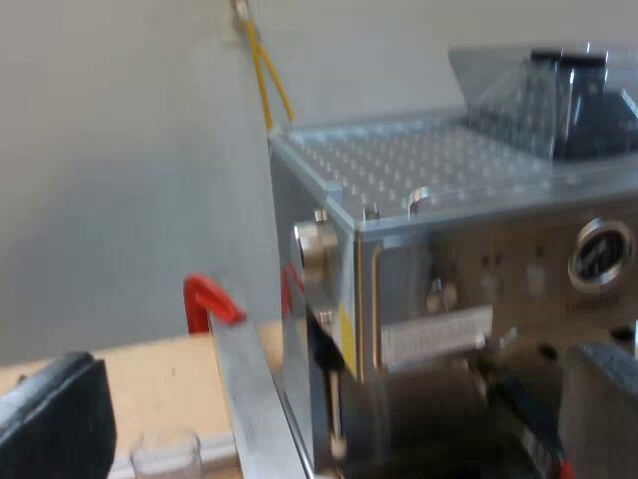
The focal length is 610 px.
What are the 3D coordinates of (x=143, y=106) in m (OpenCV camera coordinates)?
(-0.237, -0.180, 0.836)

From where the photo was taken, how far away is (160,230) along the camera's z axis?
0.892m

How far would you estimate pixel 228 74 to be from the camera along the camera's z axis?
0.863m

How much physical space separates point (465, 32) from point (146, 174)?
560 mm

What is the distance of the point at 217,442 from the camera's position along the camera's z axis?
1.896ft

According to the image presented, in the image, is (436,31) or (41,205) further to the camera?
(436,31)

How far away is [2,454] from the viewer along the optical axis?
0.265 ft

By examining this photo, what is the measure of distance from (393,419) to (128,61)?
583 mm

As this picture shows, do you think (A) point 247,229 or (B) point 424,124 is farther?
(A) point 247,229

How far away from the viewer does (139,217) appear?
87.6 centimetres

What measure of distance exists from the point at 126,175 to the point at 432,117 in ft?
1.618

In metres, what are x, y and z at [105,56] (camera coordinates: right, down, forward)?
(-0.275, -0.236, 0.802)

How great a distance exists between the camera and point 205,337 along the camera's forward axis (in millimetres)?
799

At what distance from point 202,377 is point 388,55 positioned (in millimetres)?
577

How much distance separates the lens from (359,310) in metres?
0.327

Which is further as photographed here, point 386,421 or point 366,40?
point 366,40

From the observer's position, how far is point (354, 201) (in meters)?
0.349
